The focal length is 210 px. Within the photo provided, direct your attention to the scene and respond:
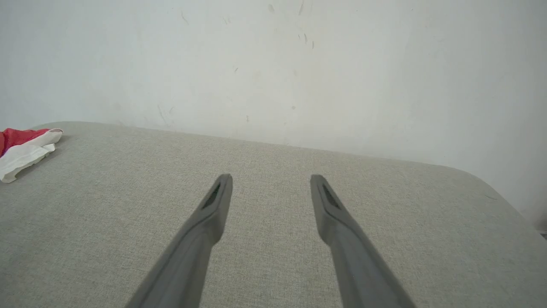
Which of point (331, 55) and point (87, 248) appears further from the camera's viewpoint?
point (331, 55)

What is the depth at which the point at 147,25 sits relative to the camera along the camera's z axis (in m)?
0.492

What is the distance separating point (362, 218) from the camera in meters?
0.291

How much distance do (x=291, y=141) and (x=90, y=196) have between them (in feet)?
1.502

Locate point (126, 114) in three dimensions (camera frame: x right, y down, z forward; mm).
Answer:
(-446, -119, 644)

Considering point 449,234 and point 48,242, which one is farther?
point 449,234

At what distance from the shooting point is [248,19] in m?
0.454

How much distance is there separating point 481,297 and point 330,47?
0.471 meters

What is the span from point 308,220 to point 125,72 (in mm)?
614

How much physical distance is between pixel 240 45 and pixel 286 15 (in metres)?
0.122

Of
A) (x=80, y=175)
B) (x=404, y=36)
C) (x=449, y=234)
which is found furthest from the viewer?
(x=404, y=36)

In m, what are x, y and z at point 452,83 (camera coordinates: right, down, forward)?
(0.409, -0.157, 0.460)

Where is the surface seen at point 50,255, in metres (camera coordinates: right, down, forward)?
(-0.239, 0.111, 0.216)

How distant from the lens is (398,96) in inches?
19.54

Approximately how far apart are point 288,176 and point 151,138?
0.304 meters

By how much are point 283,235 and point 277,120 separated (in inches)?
14.84

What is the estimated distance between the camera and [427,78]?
46.4 centimetres

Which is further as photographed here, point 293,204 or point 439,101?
point 439,101

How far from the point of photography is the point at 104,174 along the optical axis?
324mm

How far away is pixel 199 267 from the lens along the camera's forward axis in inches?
2.75

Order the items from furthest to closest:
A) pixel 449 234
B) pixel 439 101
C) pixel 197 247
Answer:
pixel 439 101, pixel 449 234, pixel 197 247

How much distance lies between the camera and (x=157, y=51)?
1.713 feet

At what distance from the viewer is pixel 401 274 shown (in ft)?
0.748
